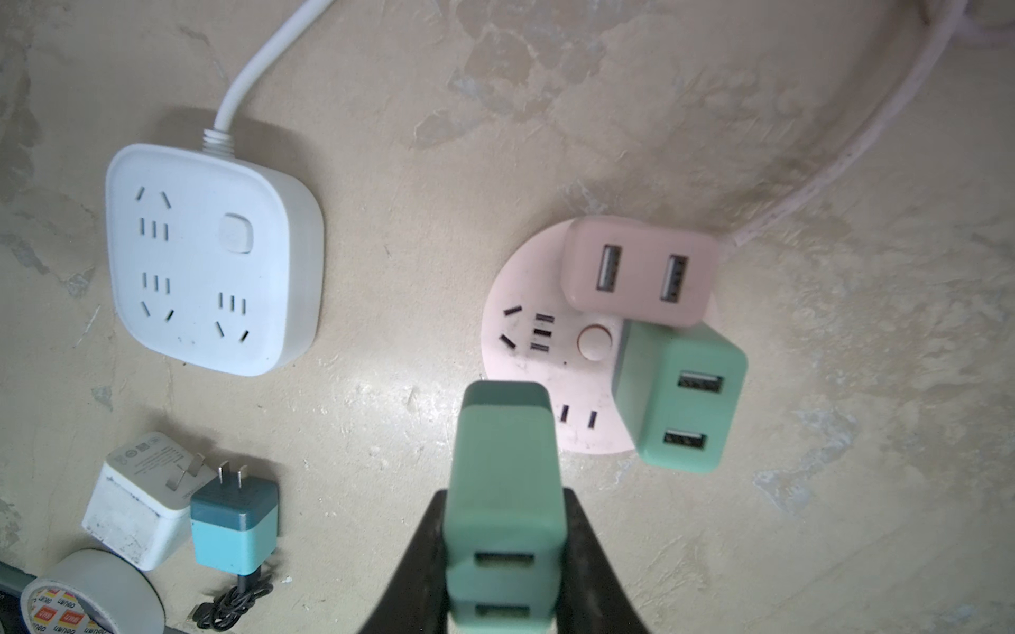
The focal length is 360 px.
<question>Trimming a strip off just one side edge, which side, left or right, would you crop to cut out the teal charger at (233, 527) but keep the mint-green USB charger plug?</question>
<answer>left</answer>
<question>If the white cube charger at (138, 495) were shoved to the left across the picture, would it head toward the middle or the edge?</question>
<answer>the edge</answer>
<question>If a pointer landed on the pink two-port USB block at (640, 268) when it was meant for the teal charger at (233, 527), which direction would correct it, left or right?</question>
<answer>left</answer>
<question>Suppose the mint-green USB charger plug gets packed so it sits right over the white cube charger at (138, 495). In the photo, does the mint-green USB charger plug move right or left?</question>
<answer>left</answer>
